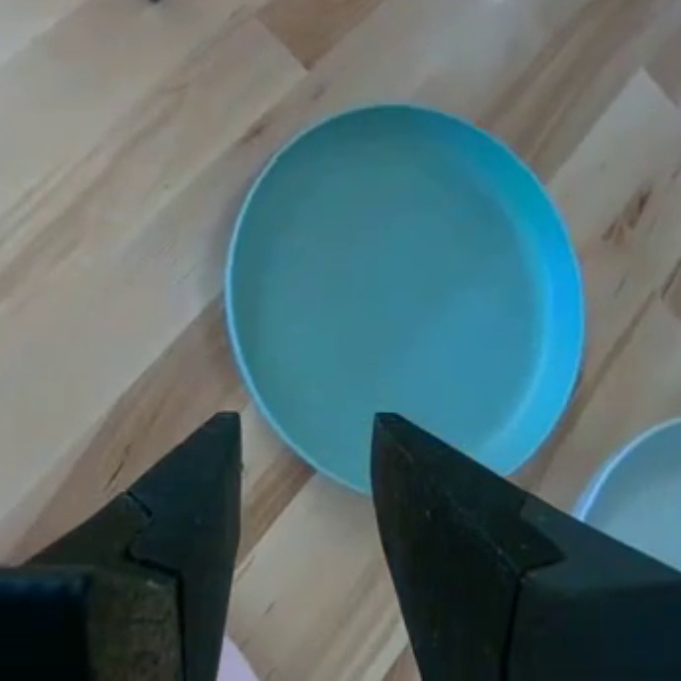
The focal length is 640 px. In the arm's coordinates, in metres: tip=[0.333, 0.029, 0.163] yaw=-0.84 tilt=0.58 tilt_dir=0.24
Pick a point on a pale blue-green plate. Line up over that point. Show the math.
Pale blue-green plate: pixel (407, 312)
Going straight down, the gripper lands at: (161, 437)
Error right in the picture ≈ 0.120 m
Error up in the picture ≈ 0.062 m
Picture right, in the arm's axes = (cos(yaw), sin(yaw)) = (cos(-0.84), sin(-0.84)) = (0.667, -0.745)
Picture up, in the arm's axes = (-sin(yaw), cos(yaw)) = (0.745, 0.667)
Move = error right * picture right + error up * picture up = 0.120 * (0.667, -0.745) + 0.062 * (0.745, 0.667) = (0.126, -0.048) m
New position = tip + move = (0.333, 0.029) + (0.126, -0.048) = (0.459, -0.019) m
Length of the move = sqrt(0.126^2 + (-0.048)^2) = 0.135 m
Lined up before the move (within 0.02 m)? 0.135 >= 0.02, so no
